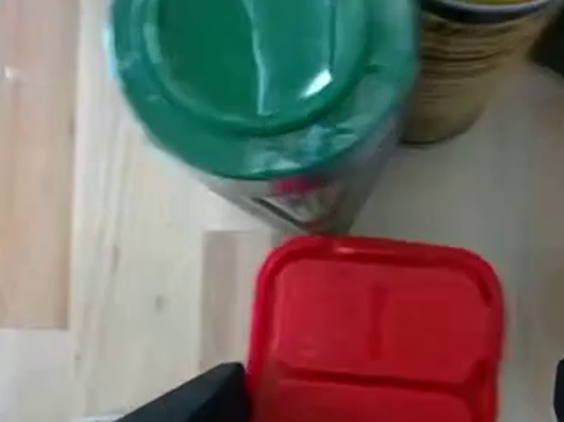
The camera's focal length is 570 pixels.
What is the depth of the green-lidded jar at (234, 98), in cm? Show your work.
True span ≈ 3.9 cm
Opposite edges: (126, 98), (405, 98)
Span in the image = 405 − 126 = 279 px
Distance from the camera = focal length × true span ÷ span in the image = 570 × 3.9 ÷ 279 = 8.0 cm
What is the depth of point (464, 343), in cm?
10.3
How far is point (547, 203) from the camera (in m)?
0.187
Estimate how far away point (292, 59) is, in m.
0.077
